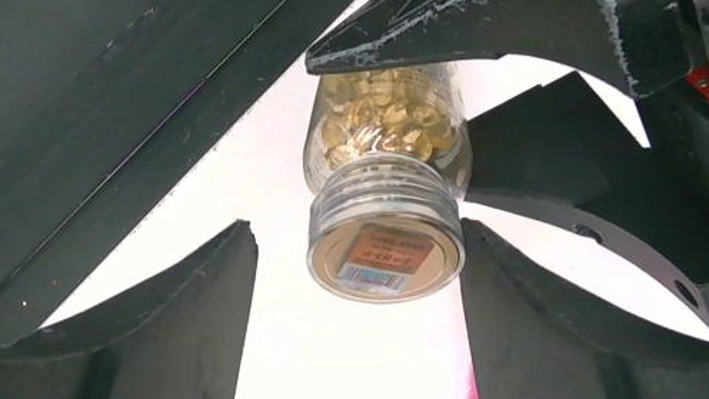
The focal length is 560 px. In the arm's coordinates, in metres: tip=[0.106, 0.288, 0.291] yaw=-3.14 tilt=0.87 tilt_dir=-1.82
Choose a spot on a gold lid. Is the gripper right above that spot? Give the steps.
Gold lid: at (389, 256)
Where the gripper would land: (355, 236)
Gap right in the image ≈ 0.005 m
Gap up in the image ≈ -0.003 m
Image right, in the arm's axes = (cos(yaw), sin(yaw)) = (cos(-3.14), sin(-3.14)) = (-1.000, -0.002)
Image up, in the arm's axes = (-sin(yaw), cos(yaw)) = (0.002, -1.000)
Move = gap right * image right + gap up * image up = 0.005 * (-1.000, -0.002) + (-0.003) * (0.002, -1.000) = (-0.005, 0.003) m
Goal = tip + move = (0.106, 0.288) + (-0.005, 0.003) = (0.101, 0.291) m
Length of the move = sqrt((-0.005)^2 + 0.003^2) = 0.006 m
Lined up (within 0.02 m)? 0.006 < 0.02, so yes
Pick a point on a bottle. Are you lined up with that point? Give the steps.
Bottle: at (389, 159)
Where the gripper would land: (355, 236)
Gap right in the image ≈ 0.006 m
Gap up in the image ≈ 0.021 m
Image right, in the arm's axes = (cos(yaw), sin(yaw)) = (cos(-3.14), sin(-3.14)) = (-1.000, -0.002)
Image up, in the arm's axes = (-sin(yaw), cos(yaw)) = (0.002, -1.000)
Move = gap right * image right + gap up * image up = 0.006 * (-1.000, -0.002) + 0.021 * (0.002, -1.000) = (-0.006, -0.021) m
Goal = tip + move = (0.106, 0.288) + (-0.006, -0.021) = (0.100, 0.267) m
Length of the move = sqrt((-0.006)^2 + (-0.021)^2) = 0.022 m
Lined up (within 0.02 m)? 0.022 >= 0.02, so no
